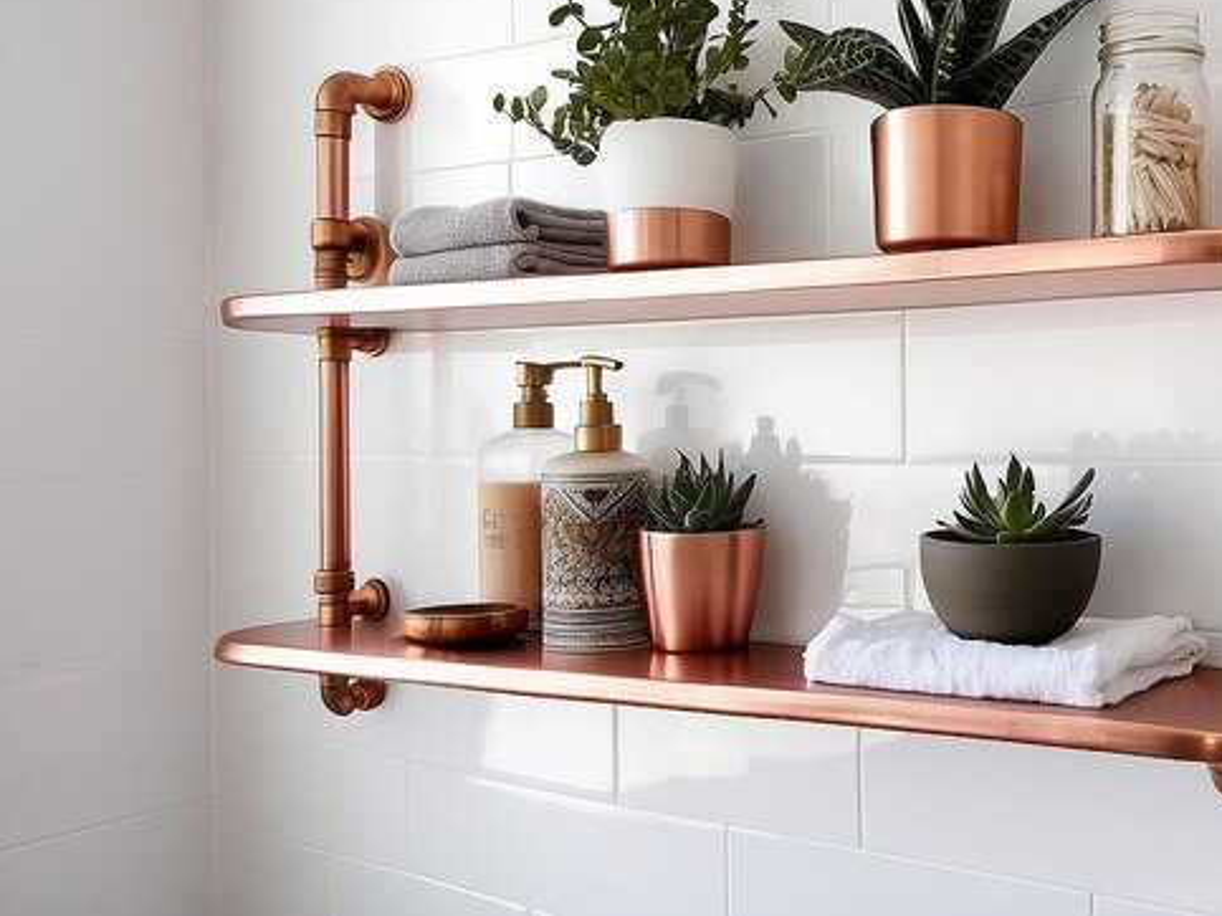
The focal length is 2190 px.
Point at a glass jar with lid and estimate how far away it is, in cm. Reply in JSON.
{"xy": [1149, 125], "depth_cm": 130.1}
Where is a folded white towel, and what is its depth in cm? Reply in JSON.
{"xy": [1005, 669], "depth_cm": 128.3}
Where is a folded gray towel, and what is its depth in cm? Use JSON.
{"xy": [494, 264], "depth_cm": 151.4}
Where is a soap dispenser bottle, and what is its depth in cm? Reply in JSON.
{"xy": [593, 530], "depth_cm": 149.5}
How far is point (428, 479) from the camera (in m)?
1.72
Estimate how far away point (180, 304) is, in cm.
185.0
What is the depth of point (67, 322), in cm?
175.8
